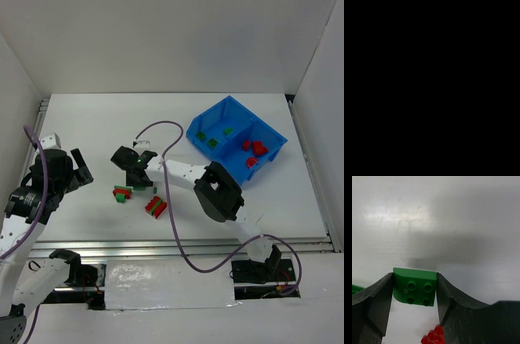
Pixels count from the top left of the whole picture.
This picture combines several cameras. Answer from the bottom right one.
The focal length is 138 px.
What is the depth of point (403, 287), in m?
0.133
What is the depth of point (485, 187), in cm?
14.9
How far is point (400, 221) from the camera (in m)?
0.172
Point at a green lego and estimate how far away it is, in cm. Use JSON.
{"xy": [415, 291], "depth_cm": 13.3}
